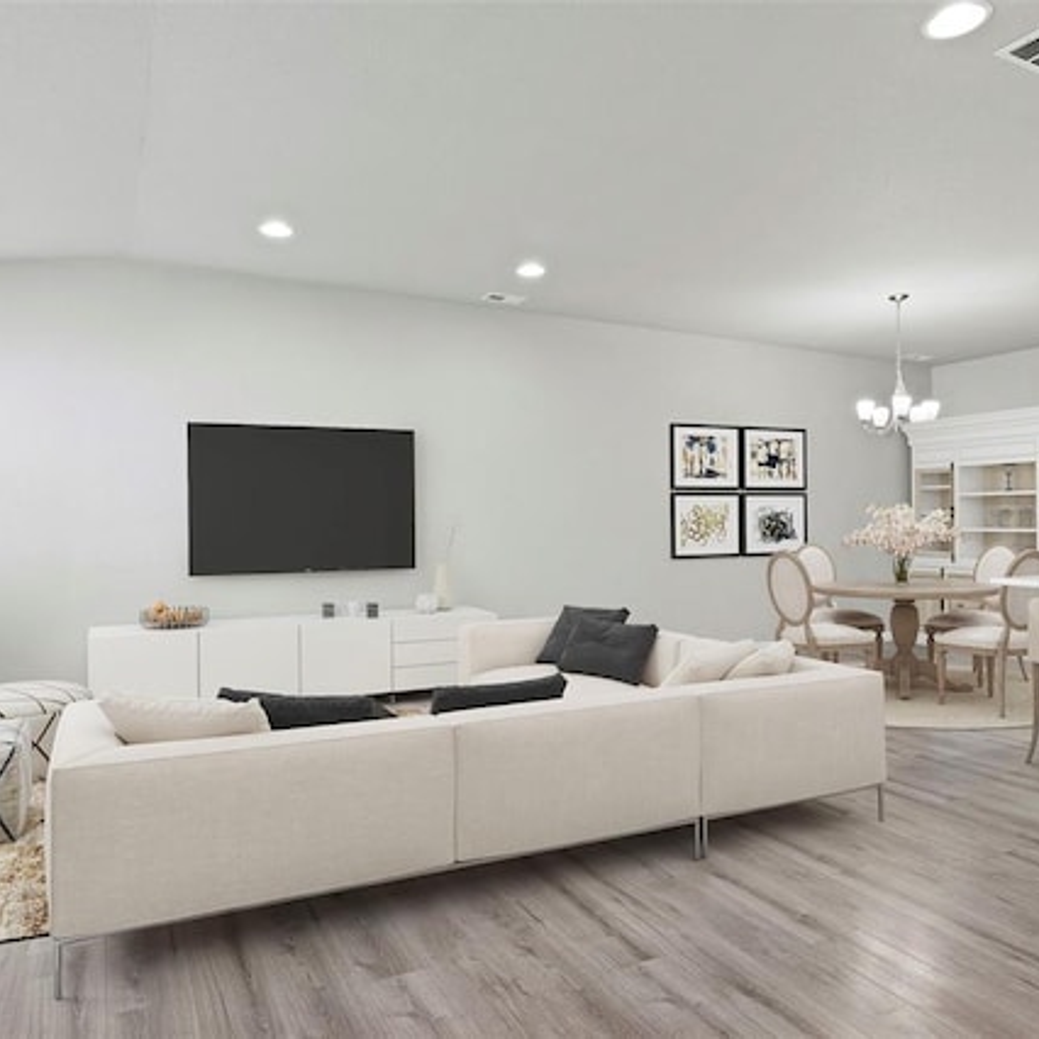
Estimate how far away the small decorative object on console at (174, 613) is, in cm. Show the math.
Edge pixels: (140, 613), (208, 619)
True span ≈ 39.6 cm
Apparent span = √((208 - 140)² + (619 - 613)²) = 68 px
Focal length ≈ 870 px
Distance = focal length · true span / apparent span = 870 · 39.6 / 68 = 506.6 cm
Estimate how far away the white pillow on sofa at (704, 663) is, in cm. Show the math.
Edge pixels: (661, 684), (758, 644)
True span ≈ 42.0 cm
Apparent span = √((758 - 661)² + (684 - 644)²) = 105 px
Distance = focal length · true span / apparent span = 870 · 42.0 / 105 = 348.0 cm
